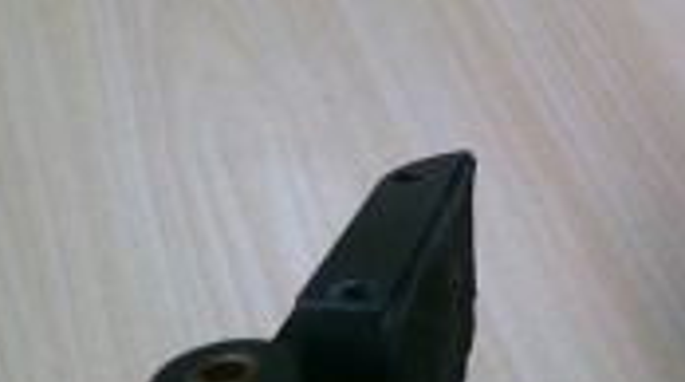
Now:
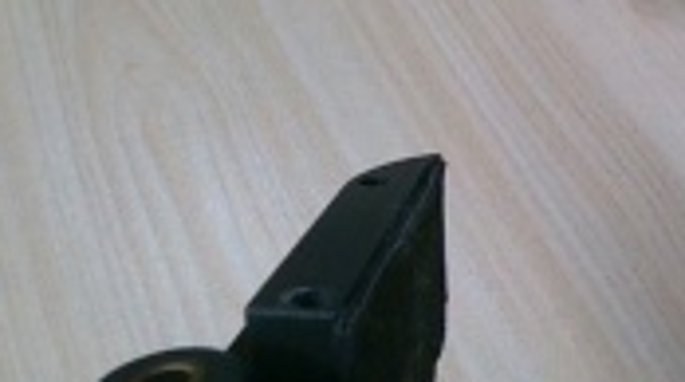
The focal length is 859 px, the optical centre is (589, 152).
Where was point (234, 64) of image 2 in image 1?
[318, 84]
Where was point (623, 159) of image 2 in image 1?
out of view
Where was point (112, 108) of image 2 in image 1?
[189, 121]
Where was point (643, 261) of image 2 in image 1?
out of view
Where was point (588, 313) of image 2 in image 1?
out of view
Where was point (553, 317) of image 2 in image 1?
out of view
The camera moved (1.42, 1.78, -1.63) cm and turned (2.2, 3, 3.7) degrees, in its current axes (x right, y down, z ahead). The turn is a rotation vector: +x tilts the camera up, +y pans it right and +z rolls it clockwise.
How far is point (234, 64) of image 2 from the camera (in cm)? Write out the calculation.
Match in image 1: (318, 84)
Lens distortion: small
Corrected for the turn = (318, 84) rotated by (-2.2, -3, -3.7) degrees = (265, 136)
Parallax in y = 136 - 64 = 72 px
Pixels from centre = 136 - 152 = -16 px
Depth = (focal length * move down - pixels from centre * move ahead) / parallax = (859 * 1.78 - (-16) * (-1.63)) / 72 = (1529.02 - 26.08) / 72 = 1502.94 / 72 = 20.9 cm
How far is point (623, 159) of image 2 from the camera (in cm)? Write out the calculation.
Match in image 1: out of view, so can't triangulate
Depth by eye ≈ 18.5 cm
